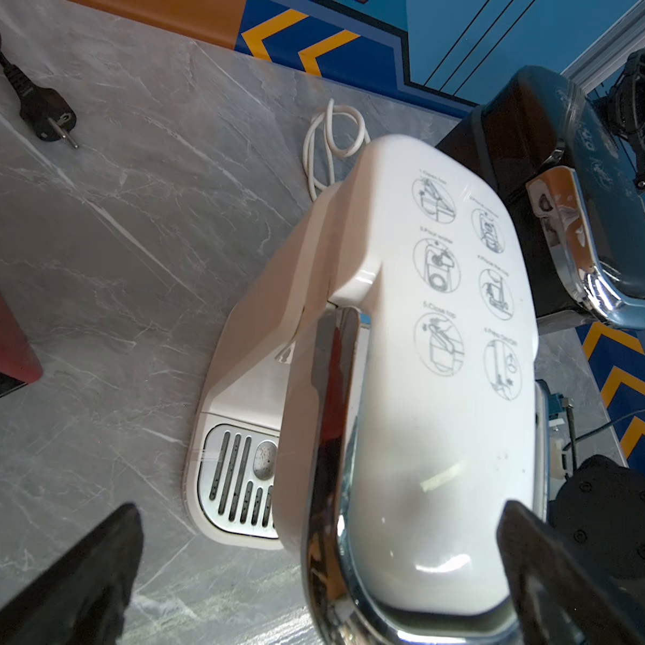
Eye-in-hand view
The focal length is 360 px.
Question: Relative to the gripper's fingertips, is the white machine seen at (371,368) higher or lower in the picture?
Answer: higher

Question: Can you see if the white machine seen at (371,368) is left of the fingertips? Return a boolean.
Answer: false

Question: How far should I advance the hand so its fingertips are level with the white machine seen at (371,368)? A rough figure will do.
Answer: 4 centimeters

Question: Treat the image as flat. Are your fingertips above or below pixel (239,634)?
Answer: above

